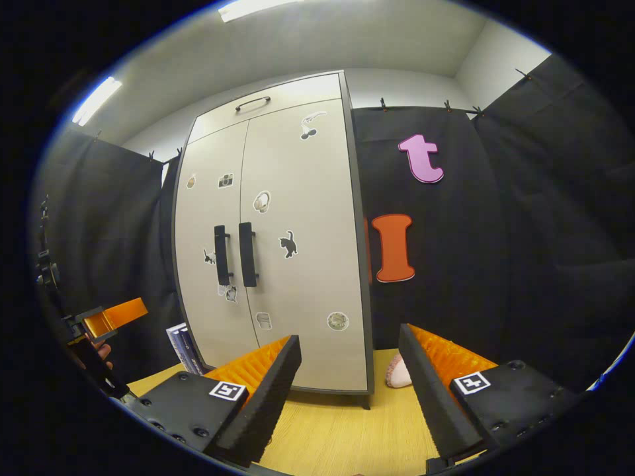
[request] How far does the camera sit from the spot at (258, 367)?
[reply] 9.7 centimetres.
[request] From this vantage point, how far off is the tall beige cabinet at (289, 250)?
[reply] 42.0 centimetres.
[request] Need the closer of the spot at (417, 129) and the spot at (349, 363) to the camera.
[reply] The spot at (349, 363).
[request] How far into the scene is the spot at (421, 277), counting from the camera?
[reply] 80.9 centimetres.
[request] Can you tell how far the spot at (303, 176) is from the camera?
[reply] 42.3 centimetres.
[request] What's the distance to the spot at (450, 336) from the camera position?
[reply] 75.8 centimetres.
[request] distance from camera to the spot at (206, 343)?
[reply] 49.3 centimetres.
